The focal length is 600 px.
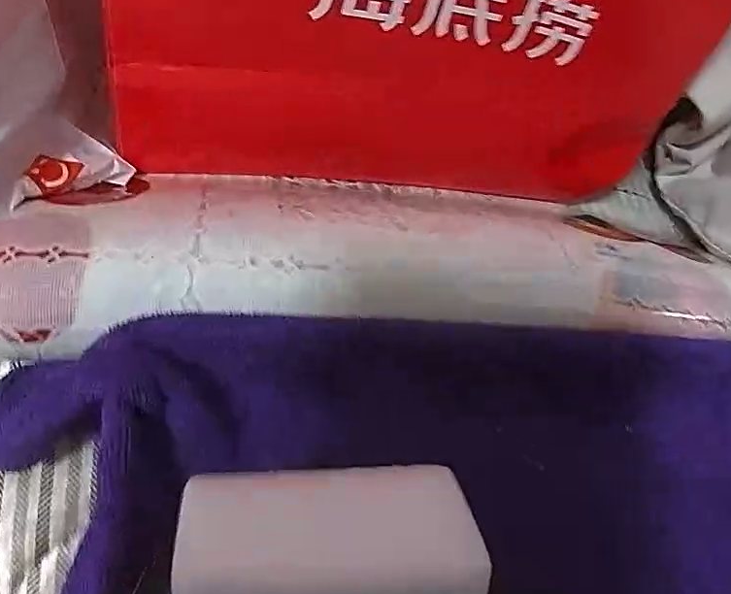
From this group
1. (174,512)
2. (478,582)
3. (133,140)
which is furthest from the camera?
(133,140)

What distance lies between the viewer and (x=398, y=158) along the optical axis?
0.231 metres

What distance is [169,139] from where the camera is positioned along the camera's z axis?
21.3cm

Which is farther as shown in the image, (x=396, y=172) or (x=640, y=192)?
(x=640, y=192)

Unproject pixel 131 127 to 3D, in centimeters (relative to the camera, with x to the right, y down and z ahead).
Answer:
(-8.6, -6.6, 20.6)

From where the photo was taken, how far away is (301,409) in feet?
0.546

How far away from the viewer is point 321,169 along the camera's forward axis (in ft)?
0.758

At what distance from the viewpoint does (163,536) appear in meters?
0.130

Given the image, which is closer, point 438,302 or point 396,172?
point 438,302

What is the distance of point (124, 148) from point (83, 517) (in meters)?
0.139

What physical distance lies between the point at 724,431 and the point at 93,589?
23.8 cm

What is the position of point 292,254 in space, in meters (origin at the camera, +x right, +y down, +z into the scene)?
(-0.021, -0.012, 0.171)

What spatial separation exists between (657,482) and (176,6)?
0.235 meters

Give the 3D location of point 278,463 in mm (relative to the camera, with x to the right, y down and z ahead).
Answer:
(-25, 47, 164)

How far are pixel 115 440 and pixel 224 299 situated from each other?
0.159ft

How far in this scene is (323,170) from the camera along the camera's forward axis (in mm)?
231

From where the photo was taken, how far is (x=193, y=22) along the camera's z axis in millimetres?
173

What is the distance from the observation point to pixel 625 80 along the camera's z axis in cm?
20.8

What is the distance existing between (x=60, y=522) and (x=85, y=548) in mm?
39

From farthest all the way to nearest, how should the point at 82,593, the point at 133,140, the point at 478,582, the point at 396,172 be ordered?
the point at 396,172 → the point at 133,140 → the point at 82,593 → the point at 478,582

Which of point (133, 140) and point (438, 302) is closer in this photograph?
point (438, 302)

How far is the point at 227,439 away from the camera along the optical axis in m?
0.158

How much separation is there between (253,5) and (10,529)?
0.176 metres
